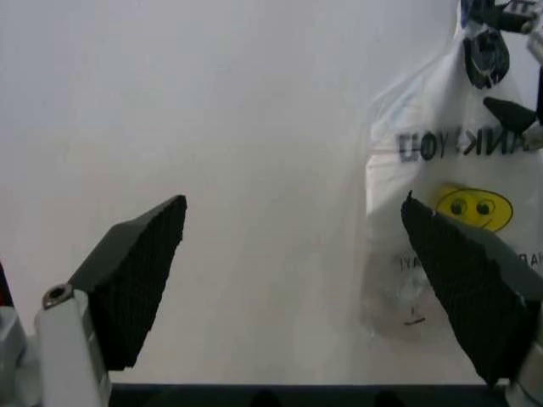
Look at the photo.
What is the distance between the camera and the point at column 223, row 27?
39.3 cm.

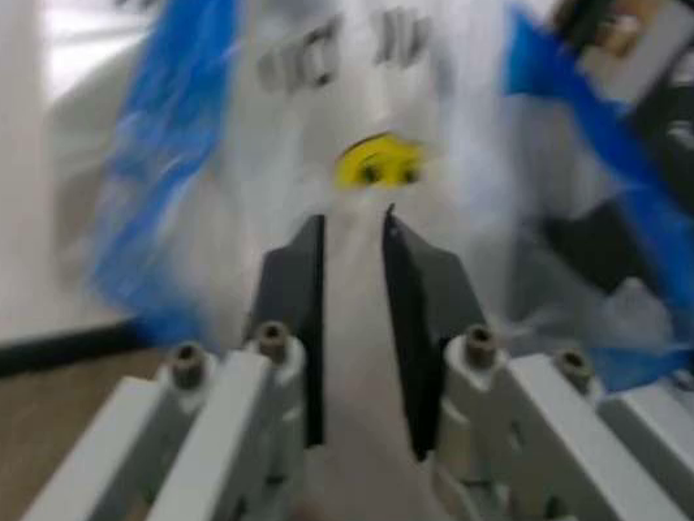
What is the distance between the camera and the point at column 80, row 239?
37.7 cm.

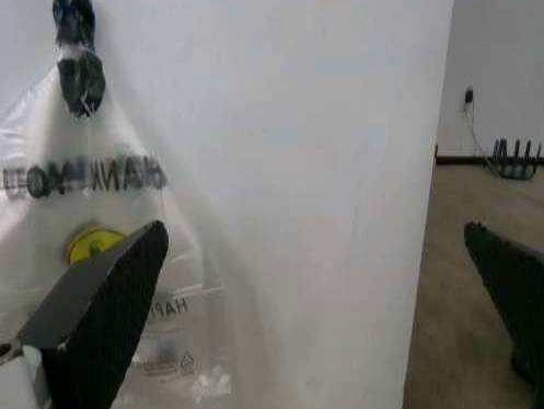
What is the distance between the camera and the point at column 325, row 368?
61.5 cm.

